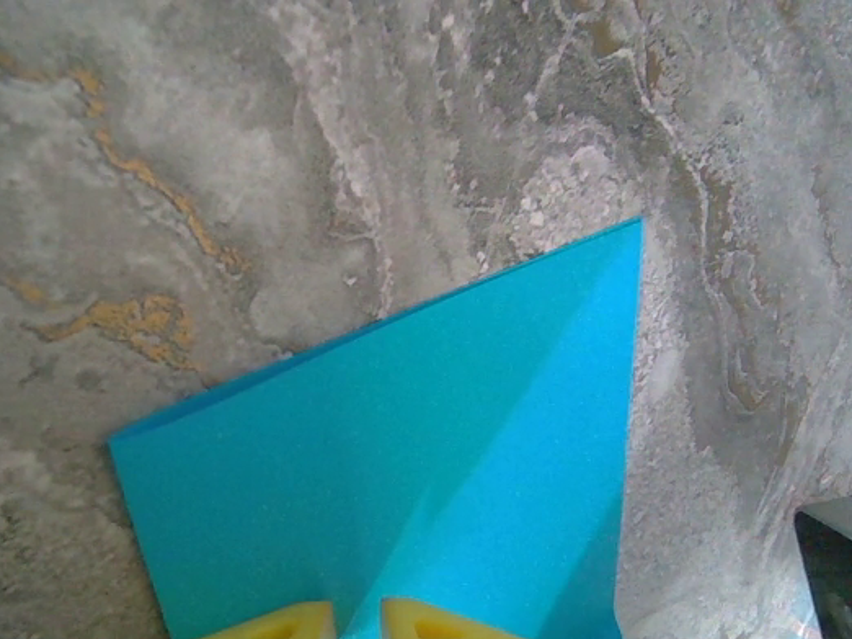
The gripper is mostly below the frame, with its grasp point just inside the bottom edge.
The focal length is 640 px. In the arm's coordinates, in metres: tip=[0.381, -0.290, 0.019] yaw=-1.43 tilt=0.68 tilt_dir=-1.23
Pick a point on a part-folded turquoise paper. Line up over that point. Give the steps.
Part-folded turquoise paper: at (433, 458)
Spot straight below the gripper: (342, 627)
Error right in the picture ≈ 0.017 m
Error up in the picture ≈ 0.023 m
Picture right, in the arm's axes = (cos(yaw), sin(yaw)) = (cos(-1.43), sin(-1.43)) = (0.140, -0.990)
Picture up, in the arm's axes = (-sin(yaw), cos(yaw)) = (0.990, 0.140)
Move = error right × picture right + error up × picture up = 0.017 × (0.140, -0.990) + 0.023 × (0.990, 0.140) = (0.025, -0.014) m
Goal = tip + move = (0.381, -0.290) + (0.025, -0.014) = (0.406, -0.304) m
Length of the move = √(0.025² + (-0.014)²) = 0.029 m
Already lined up (within 0.02 m)? 0.029 ≥ 0.02, so no
